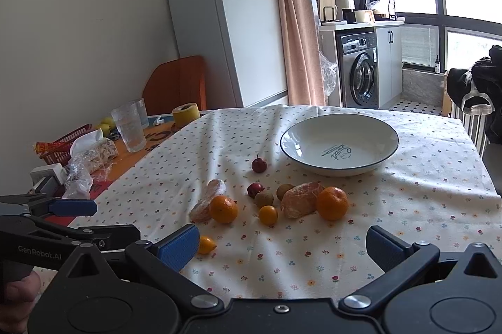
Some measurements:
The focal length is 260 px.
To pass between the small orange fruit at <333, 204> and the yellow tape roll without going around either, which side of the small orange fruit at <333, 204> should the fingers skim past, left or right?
left

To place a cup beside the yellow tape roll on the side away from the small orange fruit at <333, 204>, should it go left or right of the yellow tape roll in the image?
left

